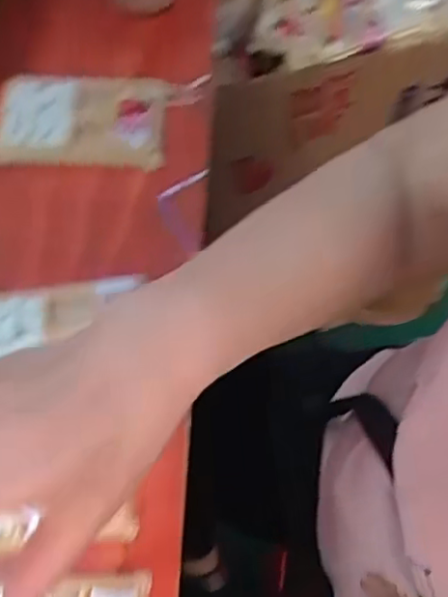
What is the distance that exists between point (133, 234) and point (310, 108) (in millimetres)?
344

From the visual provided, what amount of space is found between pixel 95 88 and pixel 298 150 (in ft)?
1.125

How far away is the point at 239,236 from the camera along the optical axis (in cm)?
34.8

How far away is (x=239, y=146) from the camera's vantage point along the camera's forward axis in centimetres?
79.5

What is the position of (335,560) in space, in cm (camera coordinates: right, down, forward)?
(8.1, 18.8, 43.3)

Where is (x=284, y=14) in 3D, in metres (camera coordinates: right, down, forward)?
(0.058, -0.286, 0.759)

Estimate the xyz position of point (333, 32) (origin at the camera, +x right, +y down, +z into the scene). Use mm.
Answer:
(110, -268, 762)

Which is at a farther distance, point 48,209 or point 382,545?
point 48,209

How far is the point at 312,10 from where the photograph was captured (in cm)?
76.4

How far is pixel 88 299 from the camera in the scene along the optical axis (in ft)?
1.501

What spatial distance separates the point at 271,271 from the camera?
0.322 metres

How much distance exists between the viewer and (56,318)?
1.481 feet

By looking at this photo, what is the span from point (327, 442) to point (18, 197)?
31.5cm

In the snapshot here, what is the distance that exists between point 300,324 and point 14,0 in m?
0.433

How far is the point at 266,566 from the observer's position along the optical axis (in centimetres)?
60.4

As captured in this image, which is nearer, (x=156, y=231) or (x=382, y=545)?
(x=382, y=545)

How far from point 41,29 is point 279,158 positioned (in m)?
0.340

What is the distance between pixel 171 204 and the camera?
52.5 centimetres

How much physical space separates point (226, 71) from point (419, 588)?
21.57 inches

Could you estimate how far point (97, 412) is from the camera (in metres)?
0.238
